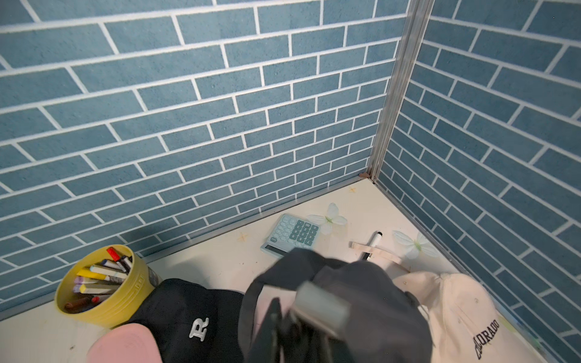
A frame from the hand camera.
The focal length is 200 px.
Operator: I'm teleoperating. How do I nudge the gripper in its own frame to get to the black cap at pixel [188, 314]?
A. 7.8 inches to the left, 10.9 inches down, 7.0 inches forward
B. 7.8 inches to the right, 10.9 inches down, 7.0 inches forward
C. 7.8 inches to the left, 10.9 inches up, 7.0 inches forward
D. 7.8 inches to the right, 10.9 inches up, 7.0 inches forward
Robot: A. 7.8 inches to the left, 10.9 inches down, 7.0 inches forward
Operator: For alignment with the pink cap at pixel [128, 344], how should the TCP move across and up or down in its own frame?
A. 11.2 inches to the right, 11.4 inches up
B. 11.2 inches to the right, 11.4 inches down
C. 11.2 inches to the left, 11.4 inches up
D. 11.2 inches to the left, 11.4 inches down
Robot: D. 11.2 inches to the left, 11.4 inches down
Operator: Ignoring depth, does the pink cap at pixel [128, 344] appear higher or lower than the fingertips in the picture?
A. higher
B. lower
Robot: B. lower
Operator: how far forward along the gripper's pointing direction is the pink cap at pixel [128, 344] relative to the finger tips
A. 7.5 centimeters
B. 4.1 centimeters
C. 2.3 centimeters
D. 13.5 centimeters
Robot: D. 13.5 centimeters
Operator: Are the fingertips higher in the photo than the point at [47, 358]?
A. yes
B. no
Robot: A. yes
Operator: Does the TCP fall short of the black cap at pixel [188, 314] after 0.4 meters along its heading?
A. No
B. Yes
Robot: A. No
